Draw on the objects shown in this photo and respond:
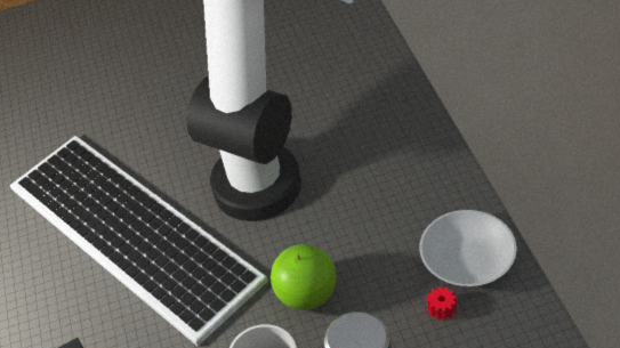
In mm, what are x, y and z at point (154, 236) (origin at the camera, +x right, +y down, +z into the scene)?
(-218, 88, 1397)

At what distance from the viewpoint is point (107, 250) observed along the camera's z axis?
54.78 inches

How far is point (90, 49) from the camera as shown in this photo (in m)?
1.716

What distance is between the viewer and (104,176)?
1.491 metres

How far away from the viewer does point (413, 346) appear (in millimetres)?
1251

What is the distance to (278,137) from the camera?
1.344 m

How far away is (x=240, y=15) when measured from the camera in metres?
1.216

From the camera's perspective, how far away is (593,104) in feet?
7.851

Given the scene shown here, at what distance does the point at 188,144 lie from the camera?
1.532 metres

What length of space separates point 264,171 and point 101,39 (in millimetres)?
517

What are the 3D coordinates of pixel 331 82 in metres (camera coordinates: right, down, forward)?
(0.034, -0.144, 1.580)

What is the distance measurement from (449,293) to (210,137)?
368 millimetres

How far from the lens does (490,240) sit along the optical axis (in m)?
1.332

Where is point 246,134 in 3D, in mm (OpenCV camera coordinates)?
(-82, -52, 1288)
